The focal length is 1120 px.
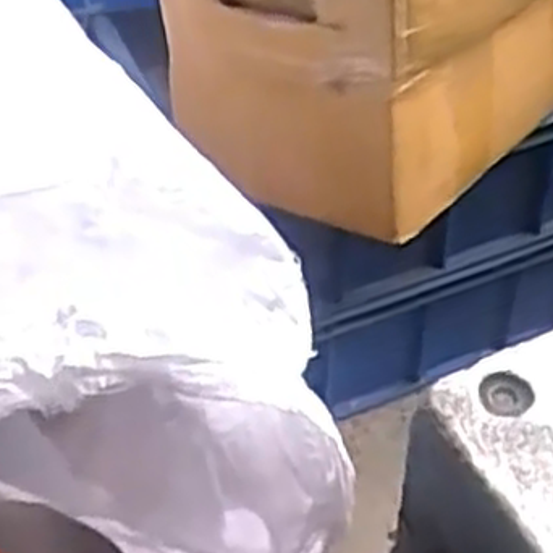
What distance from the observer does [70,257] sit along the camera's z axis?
56.1 cm

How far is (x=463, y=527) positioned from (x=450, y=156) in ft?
0.918

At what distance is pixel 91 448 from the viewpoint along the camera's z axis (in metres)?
0.769

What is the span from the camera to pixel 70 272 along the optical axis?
22.31 inches

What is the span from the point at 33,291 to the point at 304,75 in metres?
0.216

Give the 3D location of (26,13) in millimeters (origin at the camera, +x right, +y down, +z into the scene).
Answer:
(-133, -140, 600)

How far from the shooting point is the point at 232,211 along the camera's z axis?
594mm

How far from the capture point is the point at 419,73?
64.9 cm

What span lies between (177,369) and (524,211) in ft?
1.747

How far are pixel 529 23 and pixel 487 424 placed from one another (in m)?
0.382

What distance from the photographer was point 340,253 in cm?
84.7

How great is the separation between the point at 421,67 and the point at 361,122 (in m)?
0.049

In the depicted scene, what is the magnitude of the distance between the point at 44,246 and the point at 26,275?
0.017 meters

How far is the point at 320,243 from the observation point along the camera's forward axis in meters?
0.831

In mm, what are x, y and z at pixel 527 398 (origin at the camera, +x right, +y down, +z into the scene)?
(103, 50, 461)

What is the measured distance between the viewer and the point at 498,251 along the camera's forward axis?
0.928 metres

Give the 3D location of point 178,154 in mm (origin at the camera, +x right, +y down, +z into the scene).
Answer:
(-51, -64, 590)

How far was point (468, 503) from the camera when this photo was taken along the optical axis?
496 millimetres
